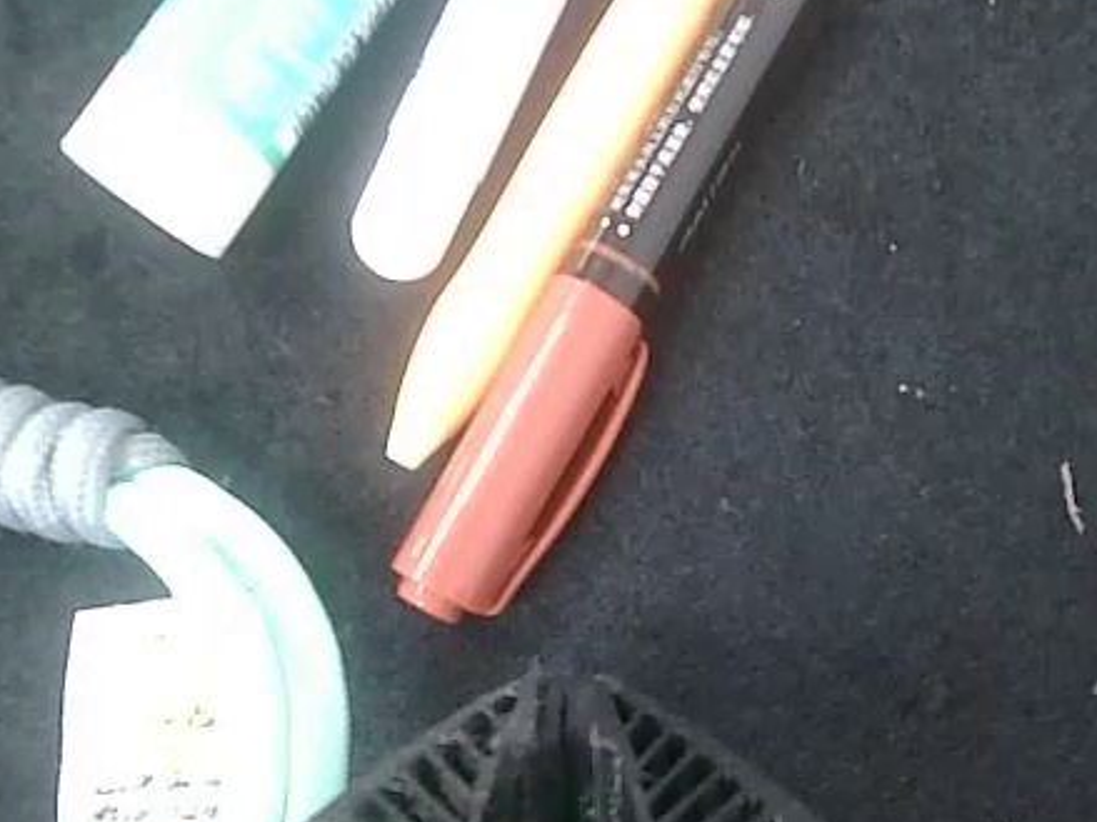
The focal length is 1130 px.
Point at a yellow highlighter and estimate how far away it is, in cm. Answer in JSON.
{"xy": [570, 201], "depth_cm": 13.2}
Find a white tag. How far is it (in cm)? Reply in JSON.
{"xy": [153, 763], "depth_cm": 13.9}
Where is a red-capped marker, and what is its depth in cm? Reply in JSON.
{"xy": [521, 463], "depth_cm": 12.9}
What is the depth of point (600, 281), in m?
0.130
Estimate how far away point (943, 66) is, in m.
0.139
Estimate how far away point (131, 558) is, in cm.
14.2
